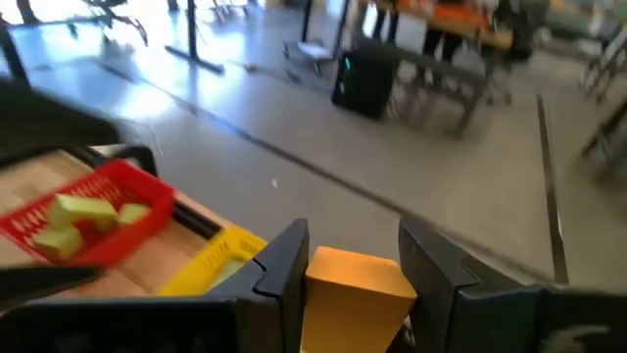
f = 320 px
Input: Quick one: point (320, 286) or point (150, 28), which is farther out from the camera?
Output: point (150, 28)
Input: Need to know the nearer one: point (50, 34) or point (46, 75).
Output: point (46, 75)
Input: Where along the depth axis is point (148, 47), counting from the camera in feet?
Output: 10.5ft
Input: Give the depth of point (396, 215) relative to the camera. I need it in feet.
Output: 6.3ft
